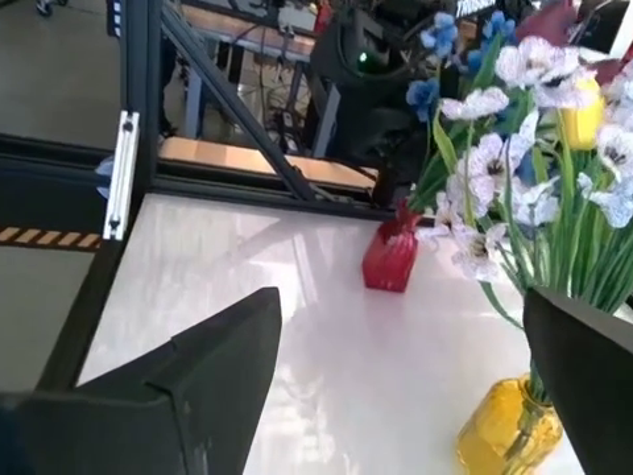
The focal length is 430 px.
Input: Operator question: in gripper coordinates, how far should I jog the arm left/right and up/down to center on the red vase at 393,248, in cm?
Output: To line the gripper up with the red vase at 393,248 in its own frame, it should move 2.7cm right and 14.3cm down.
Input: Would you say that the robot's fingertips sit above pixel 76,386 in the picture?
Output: Yes.
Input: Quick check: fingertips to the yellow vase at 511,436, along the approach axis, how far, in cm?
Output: Something like 15.7cm.
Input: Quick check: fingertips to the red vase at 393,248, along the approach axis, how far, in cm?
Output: Something like 38.7cm.
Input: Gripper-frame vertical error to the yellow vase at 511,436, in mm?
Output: In the gripper's own frame, the vertical correction needed to align with the yellow vase at 511,436 is 204mm down.
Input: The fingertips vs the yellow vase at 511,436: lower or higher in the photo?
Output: The fingertips are higher in the photo.
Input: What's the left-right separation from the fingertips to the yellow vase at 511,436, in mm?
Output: 104mm right to line up with the yellow vase at 511,436.
